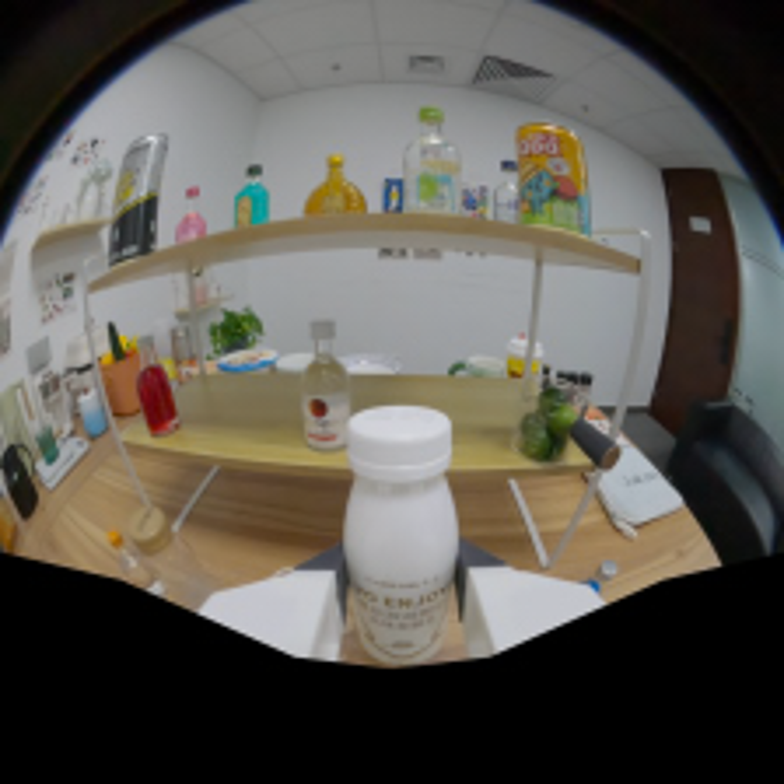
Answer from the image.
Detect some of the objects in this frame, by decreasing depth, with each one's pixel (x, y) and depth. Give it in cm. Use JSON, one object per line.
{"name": "green potted plant", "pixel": [239, 330], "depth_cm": 132.2}
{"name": "clear glass bottle", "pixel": [183, 351], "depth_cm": 62.1}
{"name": "pink bottle", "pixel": [190, 225], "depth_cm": 25.6}
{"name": "clear glass bottle", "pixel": [334, 194], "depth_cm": 25.0}
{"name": "teal bottle", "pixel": [253, 201], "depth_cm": 24.9}
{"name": "clear glass bottle", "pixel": [505, 197], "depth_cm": 23.7}
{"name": "red bottle", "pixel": [155, 393], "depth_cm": 22.3}
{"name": "clear glass bottle", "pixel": [323, 386], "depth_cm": 21.1}
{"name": "clear glass bottle", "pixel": [432, 169], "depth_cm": 15.0}
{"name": "yellow snack canister", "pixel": [551, 159], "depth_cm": 13.3}

